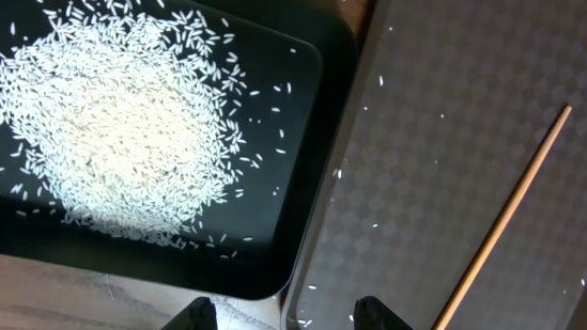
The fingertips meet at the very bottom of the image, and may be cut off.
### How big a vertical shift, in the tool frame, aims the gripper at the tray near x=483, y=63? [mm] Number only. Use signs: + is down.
-45

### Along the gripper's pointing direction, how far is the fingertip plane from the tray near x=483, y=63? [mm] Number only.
210

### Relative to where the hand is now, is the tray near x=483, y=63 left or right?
right

